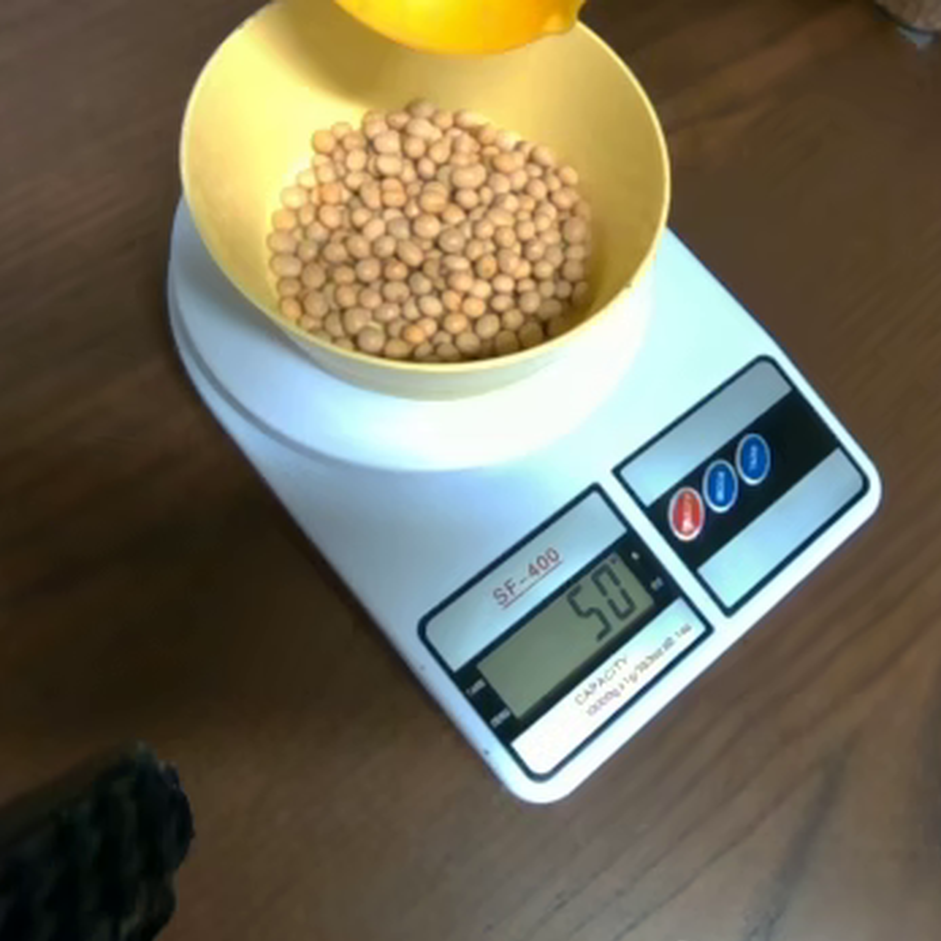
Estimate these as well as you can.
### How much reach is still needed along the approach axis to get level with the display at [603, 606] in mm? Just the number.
143

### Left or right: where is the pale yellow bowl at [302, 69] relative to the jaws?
left

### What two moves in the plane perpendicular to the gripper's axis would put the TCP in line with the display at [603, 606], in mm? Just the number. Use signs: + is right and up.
(8, -69)

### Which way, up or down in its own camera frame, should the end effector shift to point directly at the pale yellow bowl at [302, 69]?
up

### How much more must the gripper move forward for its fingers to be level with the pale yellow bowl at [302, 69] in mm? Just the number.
193

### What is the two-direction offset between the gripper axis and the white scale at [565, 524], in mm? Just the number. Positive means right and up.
(-3, -50)

